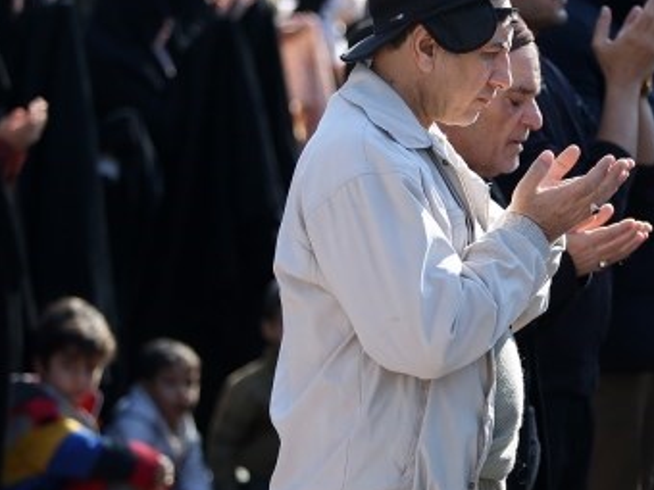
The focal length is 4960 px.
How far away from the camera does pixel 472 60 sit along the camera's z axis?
8.31 metres

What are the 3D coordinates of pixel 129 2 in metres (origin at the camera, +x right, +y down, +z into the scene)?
(-0.72, -0.88, 18.01)

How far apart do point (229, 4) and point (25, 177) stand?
5.80ft

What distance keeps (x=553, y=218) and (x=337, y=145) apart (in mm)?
416

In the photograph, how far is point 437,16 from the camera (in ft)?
27.0

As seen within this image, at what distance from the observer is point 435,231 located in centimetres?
784

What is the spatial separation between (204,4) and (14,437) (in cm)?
371

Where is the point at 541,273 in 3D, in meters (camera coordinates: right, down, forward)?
(0.35, 0.05, 8.03)

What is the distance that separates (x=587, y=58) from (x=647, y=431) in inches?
42.8

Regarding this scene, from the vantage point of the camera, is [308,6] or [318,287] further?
[308,6]

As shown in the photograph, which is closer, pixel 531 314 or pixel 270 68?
pixel 531 314

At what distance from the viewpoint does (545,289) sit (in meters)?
8.21

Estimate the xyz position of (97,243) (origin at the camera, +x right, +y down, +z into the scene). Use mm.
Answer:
(-765, -7, 16541)

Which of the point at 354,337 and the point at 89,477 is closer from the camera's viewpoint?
the point at 354,337

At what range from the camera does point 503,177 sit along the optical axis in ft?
33.9

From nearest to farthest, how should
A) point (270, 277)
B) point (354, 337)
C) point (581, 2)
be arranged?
1. point (354, 337)
2. point (581, 2)
3. point (270, 277)

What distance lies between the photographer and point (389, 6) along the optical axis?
8309mm

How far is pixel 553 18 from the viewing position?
10297 millimetres

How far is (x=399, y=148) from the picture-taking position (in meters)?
7.96

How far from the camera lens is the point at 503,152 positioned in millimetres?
8805

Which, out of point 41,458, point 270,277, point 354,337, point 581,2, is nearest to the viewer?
point 354,337

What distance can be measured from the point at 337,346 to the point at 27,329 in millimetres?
7976

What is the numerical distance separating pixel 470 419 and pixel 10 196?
656 cm
